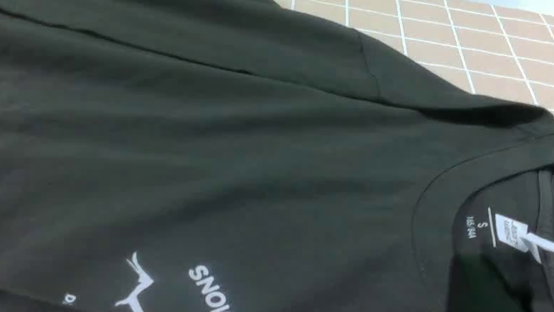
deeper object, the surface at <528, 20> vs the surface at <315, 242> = the surface at <528, 20>
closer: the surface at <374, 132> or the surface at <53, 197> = the surface at <53, 197>
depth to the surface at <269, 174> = 36.8 centimeters
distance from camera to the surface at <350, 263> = 32.6 centimeters
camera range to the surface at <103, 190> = 33.8 centimeters
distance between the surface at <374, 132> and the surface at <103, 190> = 17.3 centimeters
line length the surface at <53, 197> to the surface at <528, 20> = 45.6 centimeters
